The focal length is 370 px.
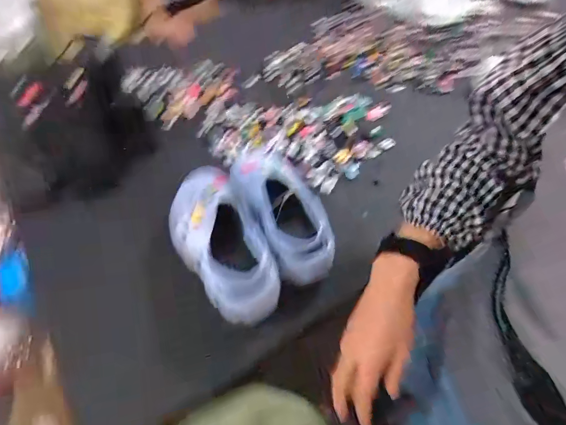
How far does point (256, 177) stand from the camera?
58.1 centimetres

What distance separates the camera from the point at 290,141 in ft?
2.50

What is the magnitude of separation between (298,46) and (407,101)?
0.36m

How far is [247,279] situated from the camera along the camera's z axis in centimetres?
47.5

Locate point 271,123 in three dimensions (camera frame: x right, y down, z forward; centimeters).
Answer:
(-2.6, -19.7, 80.8)

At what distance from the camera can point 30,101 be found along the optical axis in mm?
819

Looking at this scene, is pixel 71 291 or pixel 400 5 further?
pixel 400 5

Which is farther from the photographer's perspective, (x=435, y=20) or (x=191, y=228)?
(x=435, y=20)

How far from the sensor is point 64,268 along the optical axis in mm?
590

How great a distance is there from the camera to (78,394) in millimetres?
545

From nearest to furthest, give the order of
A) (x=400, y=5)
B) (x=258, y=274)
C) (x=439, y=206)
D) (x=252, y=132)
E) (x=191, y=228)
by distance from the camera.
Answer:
(x=439, y=206)
(x=258, y=274)
(x=191, y=228)
(x=252, y=132)
(x=400, y=5)

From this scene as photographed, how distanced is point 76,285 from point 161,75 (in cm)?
54.6

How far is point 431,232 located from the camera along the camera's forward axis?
38.3cm

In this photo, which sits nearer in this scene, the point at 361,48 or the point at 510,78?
the point at 510,78

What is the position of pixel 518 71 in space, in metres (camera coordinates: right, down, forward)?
(0.193, -0.116, 0.300)

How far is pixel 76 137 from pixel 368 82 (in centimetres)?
75.2

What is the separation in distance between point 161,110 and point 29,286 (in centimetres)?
44.7

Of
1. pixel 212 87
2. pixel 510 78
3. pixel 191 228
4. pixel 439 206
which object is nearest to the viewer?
pixel 510 78

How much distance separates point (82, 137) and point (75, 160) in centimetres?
7.5

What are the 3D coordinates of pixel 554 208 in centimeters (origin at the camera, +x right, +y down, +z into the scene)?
(23.0, -0.3, 30.9)

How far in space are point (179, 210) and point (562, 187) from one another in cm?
47.8

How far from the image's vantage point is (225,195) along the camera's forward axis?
0.52 metres

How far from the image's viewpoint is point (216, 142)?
744 millimetres
